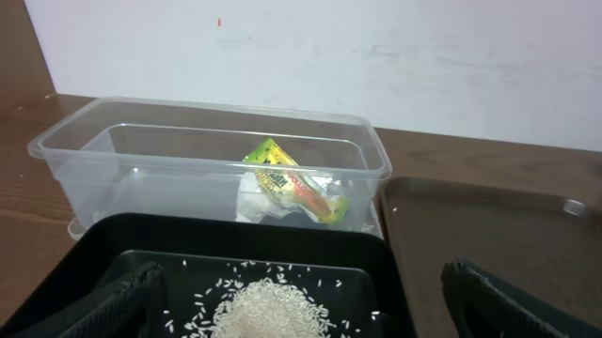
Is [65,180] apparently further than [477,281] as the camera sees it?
Yes

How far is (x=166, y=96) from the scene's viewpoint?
0.606m

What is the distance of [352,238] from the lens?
0.292 m

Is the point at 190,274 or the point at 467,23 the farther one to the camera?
the point at 467,23

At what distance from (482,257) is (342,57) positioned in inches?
15.31

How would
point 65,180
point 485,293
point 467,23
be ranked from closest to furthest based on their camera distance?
point 485,293 < point 65,180 < point 467,23

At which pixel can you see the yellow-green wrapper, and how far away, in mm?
[293,188], 283 mm

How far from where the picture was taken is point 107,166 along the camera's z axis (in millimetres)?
268

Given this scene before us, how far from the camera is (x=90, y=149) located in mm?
335

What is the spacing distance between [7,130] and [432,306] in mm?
644

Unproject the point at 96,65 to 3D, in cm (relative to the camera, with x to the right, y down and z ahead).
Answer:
(-40.2, -20.3, 58.6)

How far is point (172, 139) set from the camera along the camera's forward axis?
397 millimetres

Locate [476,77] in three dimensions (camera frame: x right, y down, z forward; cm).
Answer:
(31.3, -16.7, 54.9)

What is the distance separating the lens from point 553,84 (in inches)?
21.57

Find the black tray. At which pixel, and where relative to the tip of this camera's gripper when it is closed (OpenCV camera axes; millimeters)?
(188, 234), offset (-109, 28, 197)

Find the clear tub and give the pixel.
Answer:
[94,141]

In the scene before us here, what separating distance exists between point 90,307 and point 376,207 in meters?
0.353

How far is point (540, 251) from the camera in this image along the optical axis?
0.348 meters

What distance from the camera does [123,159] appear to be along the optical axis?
255 millimetres

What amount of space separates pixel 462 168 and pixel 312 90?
0.297m
